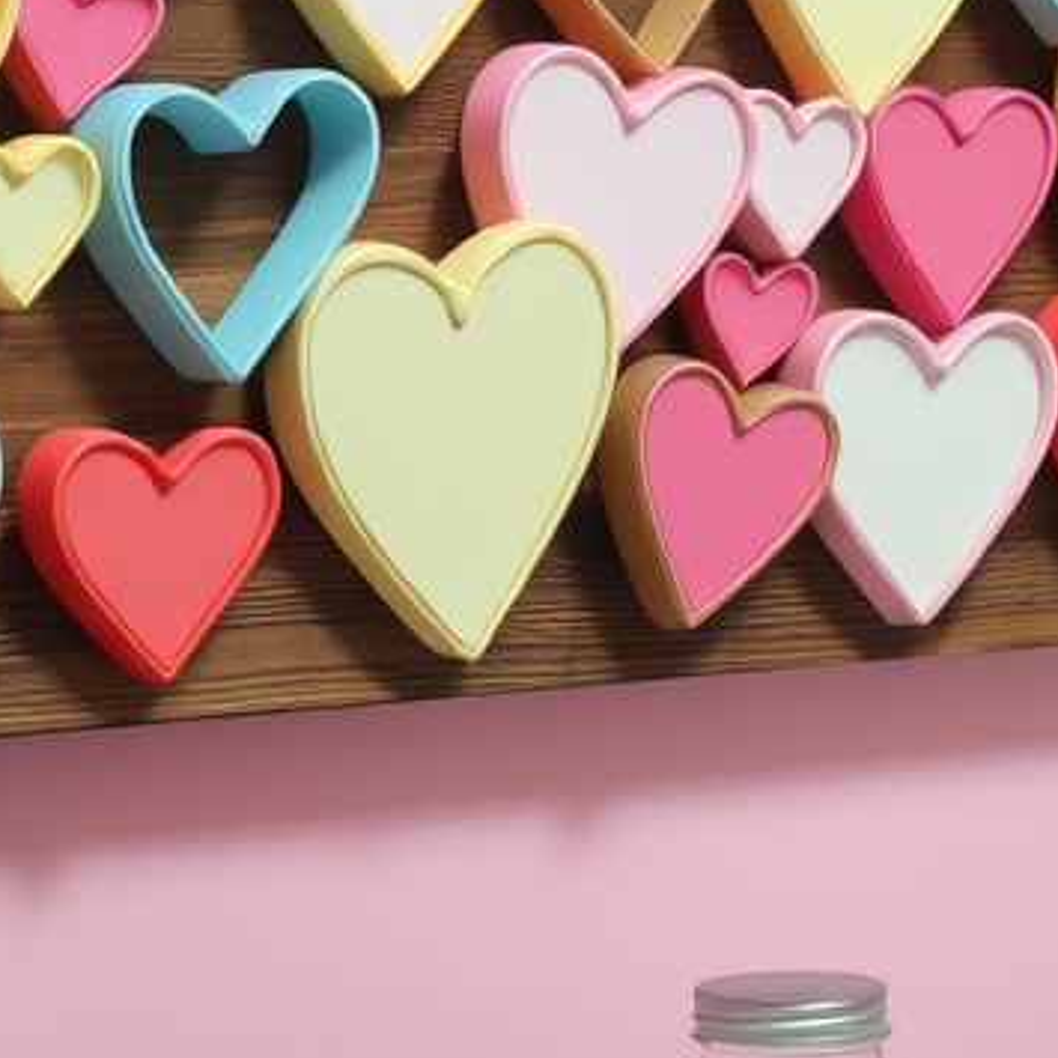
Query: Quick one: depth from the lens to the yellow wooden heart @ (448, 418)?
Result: 2.35 m.
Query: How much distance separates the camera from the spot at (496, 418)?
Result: 2.36 m.
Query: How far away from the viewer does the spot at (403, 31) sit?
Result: 2.33 m.
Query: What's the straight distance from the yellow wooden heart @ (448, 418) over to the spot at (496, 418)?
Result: 0.02 m.
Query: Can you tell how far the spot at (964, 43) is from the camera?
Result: 2.51 m.
